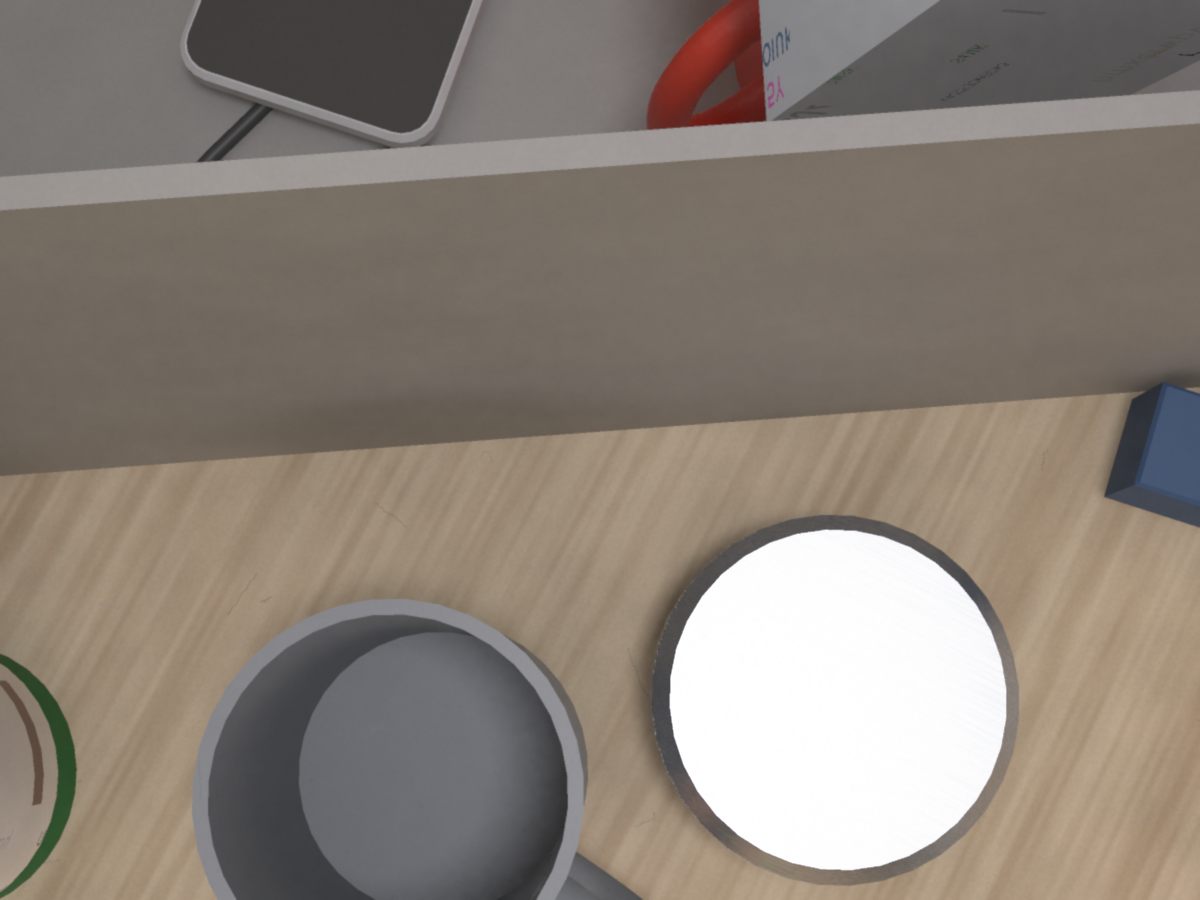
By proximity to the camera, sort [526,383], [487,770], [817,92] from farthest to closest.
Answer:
[487,770] → [526,383] → [817,92]

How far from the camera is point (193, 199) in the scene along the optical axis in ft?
0.704

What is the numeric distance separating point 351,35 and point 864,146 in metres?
0.246

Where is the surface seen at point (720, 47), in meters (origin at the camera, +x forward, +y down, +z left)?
(0.347, -0.082, -0.025)

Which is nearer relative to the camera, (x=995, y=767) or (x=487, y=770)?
(x=995, y=767)

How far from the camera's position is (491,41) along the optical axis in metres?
0.443

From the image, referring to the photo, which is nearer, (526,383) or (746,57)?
(526,383)

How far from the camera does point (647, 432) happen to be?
43.2 cm

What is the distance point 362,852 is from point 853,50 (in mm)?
235

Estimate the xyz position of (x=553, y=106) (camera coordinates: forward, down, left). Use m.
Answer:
(0.441, -0.089, 0.012)

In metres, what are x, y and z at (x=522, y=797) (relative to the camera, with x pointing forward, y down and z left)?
(0.415, 0.085, 0.019)

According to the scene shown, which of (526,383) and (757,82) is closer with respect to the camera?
(526,383)

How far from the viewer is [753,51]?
41.1 centimetres

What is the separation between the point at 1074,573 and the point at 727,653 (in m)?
0.099

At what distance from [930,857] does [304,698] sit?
0.149 metres

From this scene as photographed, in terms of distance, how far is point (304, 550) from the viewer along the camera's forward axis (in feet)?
1.403

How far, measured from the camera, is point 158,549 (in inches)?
16.83

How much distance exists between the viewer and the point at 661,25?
44.4 cm

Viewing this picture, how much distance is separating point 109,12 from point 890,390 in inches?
8.90

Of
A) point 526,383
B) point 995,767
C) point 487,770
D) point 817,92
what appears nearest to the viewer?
point 817,92

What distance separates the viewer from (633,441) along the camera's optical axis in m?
0.431

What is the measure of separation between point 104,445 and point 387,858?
120mm

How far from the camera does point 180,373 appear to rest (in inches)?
12.63
